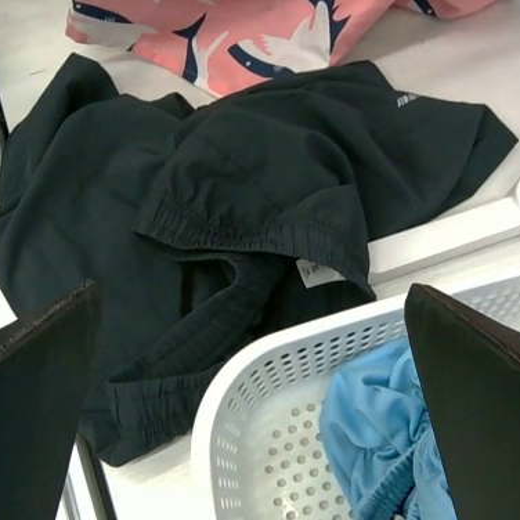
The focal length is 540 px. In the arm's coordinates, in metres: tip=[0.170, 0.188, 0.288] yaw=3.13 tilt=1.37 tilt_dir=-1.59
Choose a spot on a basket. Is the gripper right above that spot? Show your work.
Basket: at (260, 466)
Going straight down, the gripper lands at: (251, 436)
Error right in the image ≈ 0.006 m
Error up in the image ≈ -0.019 m
Image right, in the arm's axes = (cos(yaw), sin(yaw)) = (cos(3.13), sin(3.13)) = (-1.000, 0.012)
Image up, in the arm's axes = (-sin(yaw), cos(yaw)) = (-0.012, -1.000)
Move = error right × image right + error up × image up = 0.006 × (-1.000, 0.012) + (-0.019) × (-0.012, -1.000) = (-0.006, 0.019) m
New position = tip + move = (0.170, 0.188) + (-0.006, 0.019) = (0.164, 0.207) m
Distance to move = √((-0.006)² + 0.019²) = 0.01992 m
Lined up (within 0.02 m)? 0.01992 < 0.02, so yes
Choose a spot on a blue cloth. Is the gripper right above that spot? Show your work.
Blue cloth: at (378, 434)
Going straight down, the gripper lands at: (251, 436)
Error right in the image ≈ 0.083 m
Error up in the image ≈ -0.003 m
Image right, in the arm's axes = (cos(yaw), sin(yaw)) = (cos(3.13), sin(3.13)) = (-1.000, 0.012)
Image up, in the arm's axes = (-sin(yaw), cos(yaw)) = (-0.012, -1.000)
Move = error right × image right + error up × image up = 0.083 × (-1.000, 0.012) + (-0.003) × (-0.012, -1.000) = (-0.083, 0.004) m
New position = tip + move = (0.170, 0.188) + (-0.083, 0.004) = (0.087, 0.192) m
Distance to move = √((-0.083)² + 0.004²) = 0.083 m
Lined up (within 0.02 m)? 0.083 ≥ 0.02, so no
